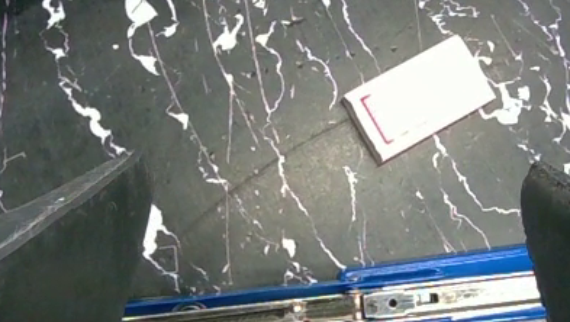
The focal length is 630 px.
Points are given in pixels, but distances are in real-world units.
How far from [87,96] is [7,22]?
0.057 meters

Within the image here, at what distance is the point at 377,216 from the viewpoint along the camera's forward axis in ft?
1.033

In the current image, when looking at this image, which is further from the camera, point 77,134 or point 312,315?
point 77,134

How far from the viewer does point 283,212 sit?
12.42 inches

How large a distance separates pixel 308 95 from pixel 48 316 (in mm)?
229

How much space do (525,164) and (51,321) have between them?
26.6 cm

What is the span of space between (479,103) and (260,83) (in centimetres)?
11.2

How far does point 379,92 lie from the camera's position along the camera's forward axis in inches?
12.18

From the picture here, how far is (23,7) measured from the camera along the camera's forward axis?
0.327 meters

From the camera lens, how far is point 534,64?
0.323 metres

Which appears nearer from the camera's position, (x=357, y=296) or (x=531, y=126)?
(x=357, y=296)

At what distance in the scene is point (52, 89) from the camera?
1.058 ft

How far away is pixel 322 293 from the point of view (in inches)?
11.70

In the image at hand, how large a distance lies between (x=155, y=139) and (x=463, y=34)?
169 mm

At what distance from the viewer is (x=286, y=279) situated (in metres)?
0.312

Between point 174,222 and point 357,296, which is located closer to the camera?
point 357,296

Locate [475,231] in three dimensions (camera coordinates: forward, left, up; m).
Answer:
(0.314, -0.096, -0.035)

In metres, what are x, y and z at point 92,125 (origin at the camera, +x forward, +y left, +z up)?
(0.320, 0.095, 0.018)

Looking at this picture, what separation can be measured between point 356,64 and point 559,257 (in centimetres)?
21.5

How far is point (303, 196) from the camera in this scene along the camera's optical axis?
316 millimetres

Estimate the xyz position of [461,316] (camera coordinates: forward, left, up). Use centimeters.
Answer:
(30.6, -8.7, -7.5)
